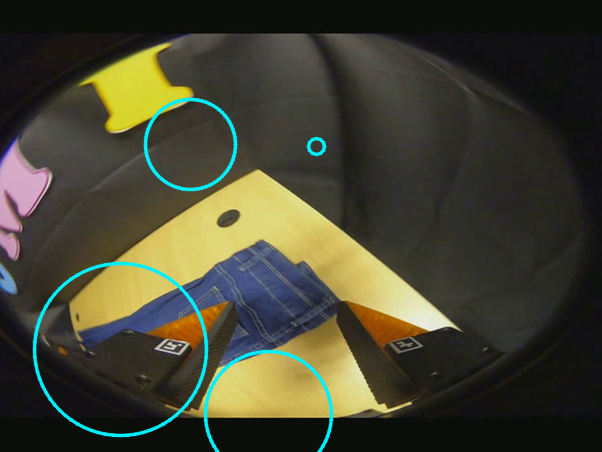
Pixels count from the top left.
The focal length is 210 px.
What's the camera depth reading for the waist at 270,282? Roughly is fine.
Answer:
about 25 cm
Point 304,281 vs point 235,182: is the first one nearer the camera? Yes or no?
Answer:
yes
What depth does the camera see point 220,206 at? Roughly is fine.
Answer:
about 38 cm
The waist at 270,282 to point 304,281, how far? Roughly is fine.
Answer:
about 4 cm
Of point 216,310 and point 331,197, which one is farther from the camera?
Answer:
point 331,197
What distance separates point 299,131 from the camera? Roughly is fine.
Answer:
about 39 cm
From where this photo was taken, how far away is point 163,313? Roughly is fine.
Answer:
about 24 cm
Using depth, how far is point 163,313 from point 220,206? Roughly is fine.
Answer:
about 26 cm
